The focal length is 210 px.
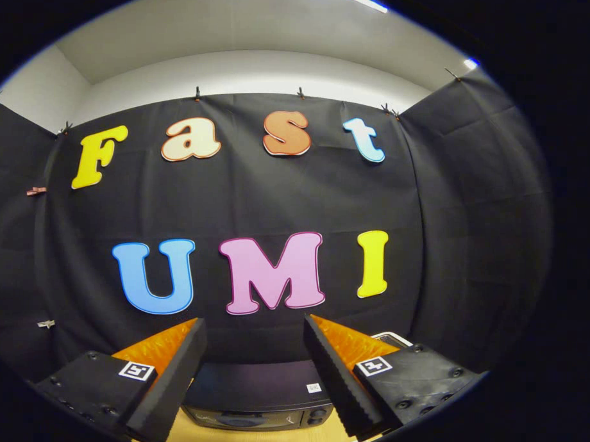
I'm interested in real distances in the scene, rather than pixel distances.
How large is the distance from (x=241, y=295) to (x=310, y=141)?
0.729m

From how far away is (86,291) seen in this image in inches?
17.97

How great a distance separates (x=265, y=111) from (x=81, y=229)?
0.983m

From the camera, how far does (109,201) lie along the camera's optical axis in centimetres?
55.0

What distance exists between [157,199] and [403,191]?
1.055 meters

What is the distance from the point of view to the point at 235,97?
0.748 meters

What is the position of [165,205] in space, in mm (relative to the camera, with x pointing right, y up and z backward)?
(-449, 67, -618)

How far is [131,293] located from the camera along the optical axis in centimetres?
52.8

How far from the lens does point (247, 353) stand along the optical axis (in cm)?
60.0

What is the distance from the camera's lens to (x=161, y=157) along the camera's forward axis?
63.3 cm

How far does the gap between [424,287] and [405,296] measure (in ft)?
0.417

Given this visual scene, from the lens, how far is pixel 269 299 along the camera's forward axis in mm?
653

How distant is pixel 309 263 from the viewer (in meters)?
0.710

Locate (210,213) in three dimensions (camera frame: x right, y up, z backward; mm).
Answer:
(-284, 30, -660)

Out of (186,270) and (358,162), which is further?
(358,162)

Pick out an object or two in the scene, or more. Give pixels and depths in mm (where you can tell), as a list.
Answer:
- oven [259,392]
- wooden table [249,441]
- cloth wall [249,204]: 698 mm

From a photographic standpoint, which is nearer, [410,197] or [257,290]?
[257,290]
